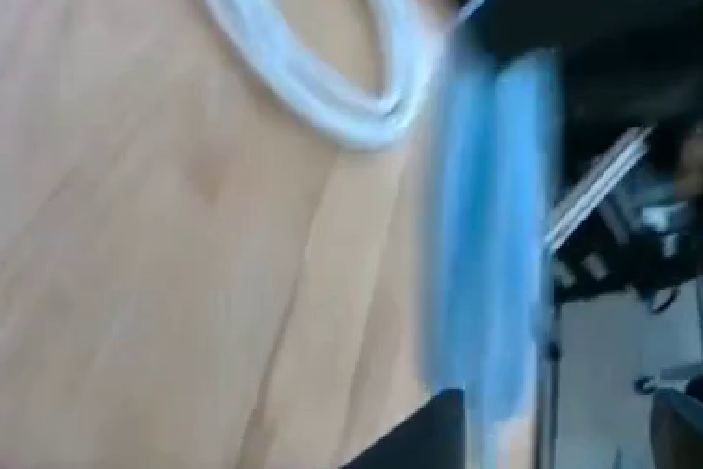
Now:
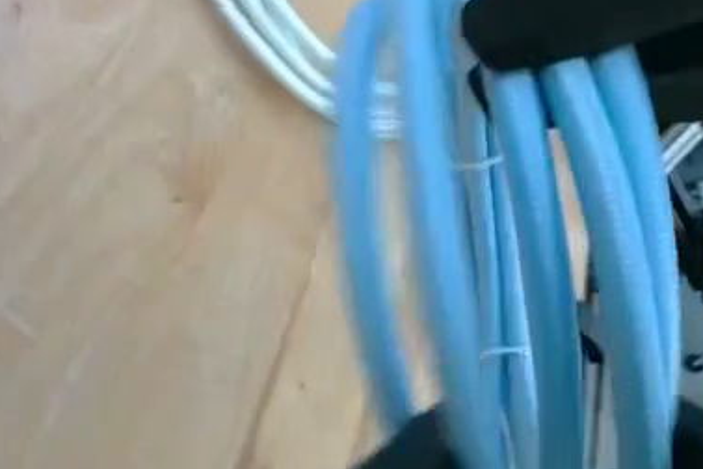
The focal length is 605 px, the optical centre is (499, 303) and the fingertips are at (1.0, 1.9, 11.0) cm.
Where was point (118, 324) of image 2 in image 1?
[150, 291]
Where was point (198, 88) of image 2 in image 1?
[207, 92]
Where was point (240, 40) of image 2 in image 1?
[237, 50]
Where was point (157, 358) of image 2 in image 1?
[182, 323]
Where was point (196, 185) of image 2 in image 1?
[208, 177]
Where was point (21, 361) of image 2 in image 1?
[74, 317]
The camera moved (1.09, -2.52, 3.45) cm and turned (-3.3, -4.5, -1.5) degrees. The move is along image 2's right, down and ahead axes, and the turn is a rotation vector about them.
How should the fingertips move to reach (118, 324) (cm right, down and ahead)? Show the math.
Match in image 1: (150, 291)
Lens distortion: small
Corrected for the turn = (150, 291) rotated by (3.3, 4.5, 1.5) degrees = (211, 249)
Disparity in x = 211 − 118 = 93 px
Pixels from centre = 211 − 499 = -288 px
Depth = (focal length × move right − pixels from centre × move ahead) / disparity = (605 × 1.09 − (-288) × 3.45) / 93 = (659.45 − (-993.6)) / 93 = 1653.05 / 93 = 17.8 cm
Right of the camera ≈ -11.4 cm
Down from the camera ≈ 0.6 cm
From the fingertips = (right, down, depth) − fingertips = (-11.4, 0.6, 17.8) − (1.0, 1.9, 11.0) = (-12.4, -1.3, 6.8) cm
Would the fingertips close on that exact spot? no
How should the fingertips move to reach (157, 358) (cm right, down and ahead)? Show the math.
Match in image 1: (182, 323)
Lens distortion: small
Corrected for the turn = (182, 323) rotated by (3.3, 4.5, 1.5) degrees = (240, 281)
Disparity in x = 240 − 157 = 83 px
Pixels from centre = 240 − 499 = -259 px
Depth = (focal length × move right − pixels from centre × move ahead) / disparity = (605 × 1.09 − (-259) × 3.45) / 83 = (659.45 − (-893.55)) / 83 = 1553 / 83 = 18.7 cm
Right of the camera = (x − centre x) × depth / focal length = (157 − 499) × 18.7 / 605 = -10.6 cm
Down from the camera = (y − centre y) × depth / focal length = (358 − 303) × 18.7 / 605 = 1.7 cm
From the fingertips = (right, down, depth) − fingertips = (-10.6, 1.7, 18.7) − (1.0, 1.9, 11.0) = (-11.6, -0.2, 7.7) cm
Would the fingertips close on that exact spot? no
